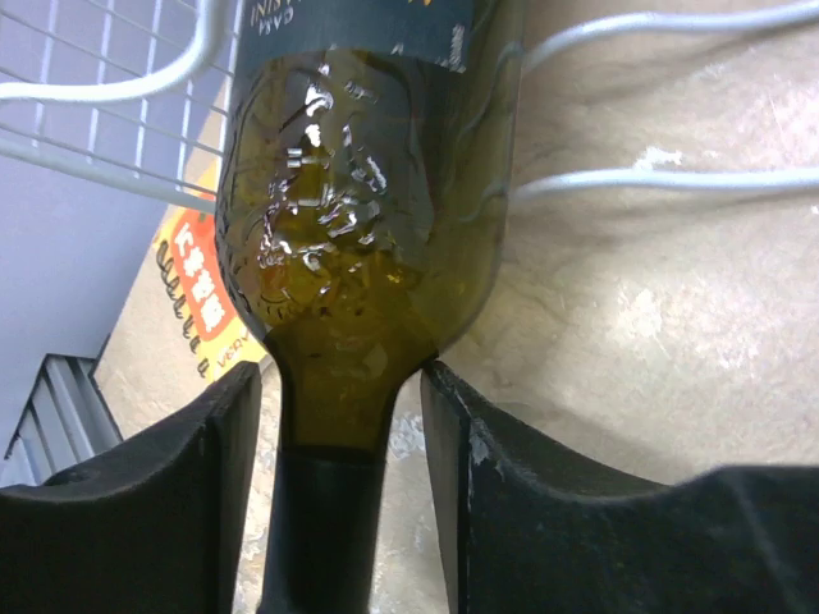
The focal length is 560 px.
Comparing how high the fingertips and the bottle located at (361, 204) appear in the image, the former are lower.
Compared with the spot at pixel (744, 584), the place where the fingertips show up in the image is higher.
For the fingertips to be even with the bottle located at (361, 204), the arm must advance 0.006 meters.
